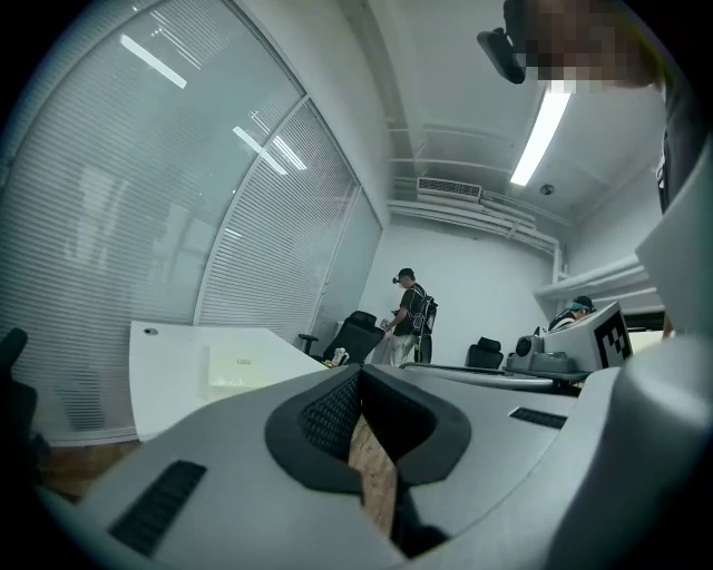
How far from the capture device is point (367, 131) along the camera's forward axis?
1454 millimetres

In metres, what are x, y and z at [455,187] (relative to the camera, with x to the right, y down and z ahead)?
(1.262, -1.236, 1.827)

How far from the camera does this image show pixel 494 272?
214.0 centimetres

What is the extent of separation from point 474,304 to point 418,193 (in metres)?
1.801

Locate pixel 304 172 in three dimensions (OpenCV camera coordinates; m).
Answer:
(-0.375, -0.786, 1.035)

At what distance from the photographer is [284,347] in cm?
86.3

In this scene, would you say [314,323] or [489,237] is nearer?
[314,323]

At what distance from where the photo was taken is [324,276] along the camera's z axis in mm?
1605

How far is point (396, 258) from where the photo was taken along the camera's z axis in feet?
8.343

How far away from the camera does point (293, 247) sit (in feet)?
3.822

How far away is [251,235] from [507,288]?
3122 millimetres

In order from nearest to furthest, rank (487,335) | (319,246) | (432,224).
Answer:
(319,246)
(487,335)
(432,224)

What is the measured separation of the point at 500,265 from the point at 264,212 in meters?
3.035

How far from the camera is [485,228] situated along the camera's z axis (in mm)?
2025

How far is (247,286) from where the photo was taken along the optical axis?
2.986 feet

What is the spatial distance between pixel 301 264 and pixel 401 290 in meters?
1.594

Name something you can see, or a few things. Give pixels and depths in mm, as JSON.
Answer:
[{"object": "folder", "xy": [240, 369], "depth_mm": 480}]

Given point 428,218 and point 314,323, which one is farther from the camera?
point 428,218
